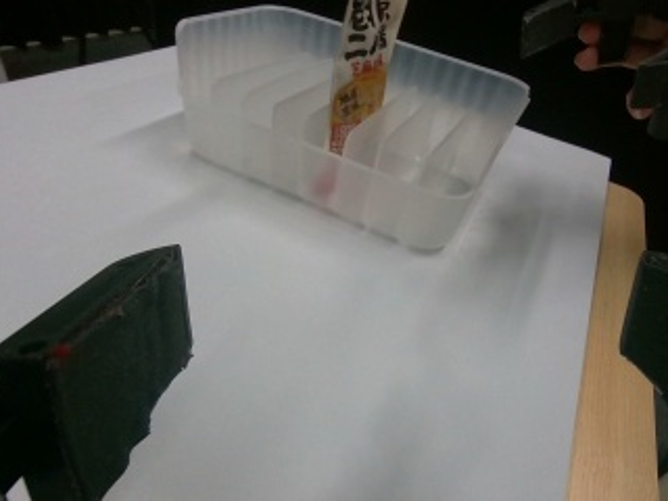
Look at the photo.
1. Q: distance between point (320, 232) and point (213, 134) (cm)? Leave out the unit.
10.7
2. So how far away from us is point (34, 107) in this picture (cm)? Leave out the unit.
38.4
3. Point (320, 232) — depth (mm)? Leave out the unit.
307
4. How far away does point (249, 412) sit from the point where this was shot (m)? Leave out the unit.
0.201
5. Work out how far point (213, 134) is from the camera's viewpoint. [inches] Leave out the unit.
13.0
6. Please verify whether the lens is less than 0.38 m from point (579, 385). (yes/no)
yes
